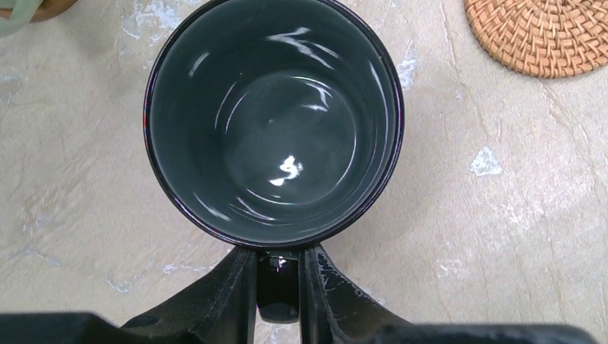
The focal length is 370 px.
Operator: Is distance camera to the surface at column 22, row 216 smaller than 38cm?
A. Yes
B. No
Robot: A. Yes
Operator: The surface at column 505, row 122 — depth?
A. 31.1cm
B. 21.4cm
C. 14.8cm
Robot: B. 21.4cm
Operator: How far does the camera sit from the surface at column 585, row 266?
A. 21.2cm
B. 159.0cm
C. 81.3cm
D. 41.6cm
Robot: A. 21.2cm
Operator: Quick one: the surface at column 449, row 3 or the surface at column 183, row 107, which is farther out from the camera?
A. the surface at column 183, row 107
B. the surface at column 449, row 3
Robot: B. the surface at column 449, row 3
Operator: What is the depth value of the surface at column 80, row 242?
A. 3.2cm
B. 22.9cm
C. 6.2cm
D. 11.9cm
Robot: B. 22.9cm
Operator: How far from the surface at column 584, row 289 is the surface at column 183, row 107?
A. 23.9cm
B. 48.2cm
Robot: A. 23.9cm
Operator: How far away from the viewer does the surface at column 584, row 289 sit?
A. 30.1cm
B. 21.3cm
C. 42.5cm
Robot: B. 21.3cm
